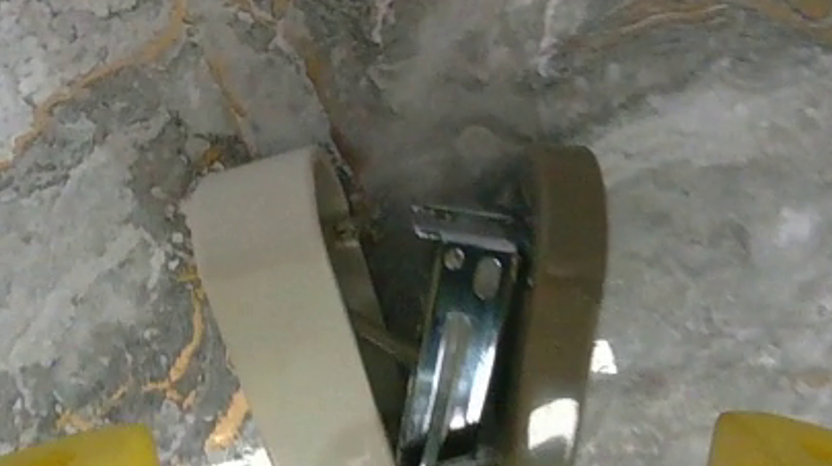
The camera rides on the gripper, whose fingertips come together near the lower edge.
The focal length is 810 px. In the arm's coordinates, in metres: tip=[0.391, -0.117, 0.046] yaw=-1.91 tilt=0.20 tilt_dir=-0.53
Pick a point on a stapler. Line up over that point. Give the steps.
Stapler: pixel (420, 448)
Going straight down, the gripper lands at: (431, 413)
Gap right in the picture ≈ -0.001 m
Gap up in the picture ≈ -0.006 m
Picture right, in the arm's axes = (cos(yaw), sin(yaw)) = (cos(-1.91), sin(-1.91)) = (-0.333, -0.943)
Picture up, in the arm's axes = (-sin(yaw), cos(yaw)) = (0.943, -0.333)
Move = gap right * picture right + gap up * picture up = -0.001 * (-0.333, -0.943) + (-0.006) * (0.943, -0.333) = (-0.005, 0.003) m
Target = tip + move = (0.391, -0.117) + (-0.005, 0.003) = (0.386, -0.114) m
Distance to move = sqrt((-0.005)^2 + 0.003^2) = 0.006 m
Lined up before moving (within 0.02 m)? 0.006 < 0.02, so yes
